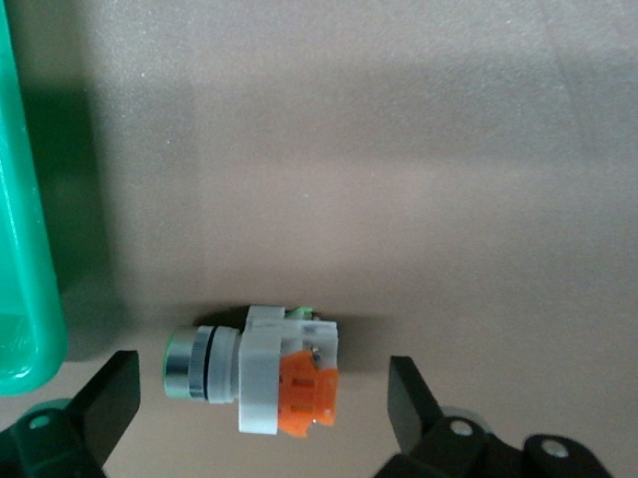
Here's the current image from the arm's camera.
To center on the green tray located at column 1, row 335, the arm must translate left.
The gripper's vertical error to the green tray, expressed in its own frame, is 1.7 cm up.
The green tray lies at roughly 16.4 cm from the camera.
